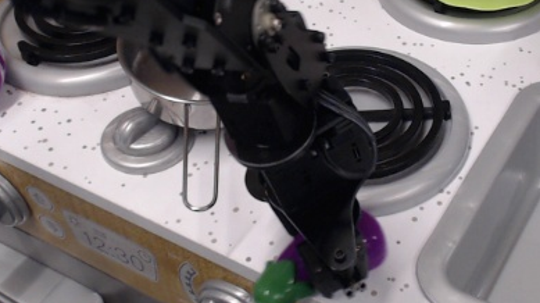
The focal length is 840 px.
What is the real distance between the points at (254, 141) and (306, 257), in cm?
6.6
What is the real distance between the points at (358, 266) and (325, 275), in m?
0.025
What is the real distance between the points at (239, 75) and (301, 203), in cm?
7.8
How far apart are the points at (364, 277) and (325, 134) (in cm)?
9.7
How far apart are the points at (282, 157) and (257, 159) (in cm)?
1.0
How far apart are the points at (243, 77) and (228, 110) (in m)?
0.016
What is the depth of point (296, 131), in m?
0.343
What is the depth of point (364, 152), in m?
0.371
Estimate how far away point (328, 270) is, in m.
0.384
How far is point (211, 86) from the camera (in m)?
0.320
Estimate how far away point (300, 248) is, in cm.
38.4
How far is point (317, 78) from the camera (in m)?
0.336
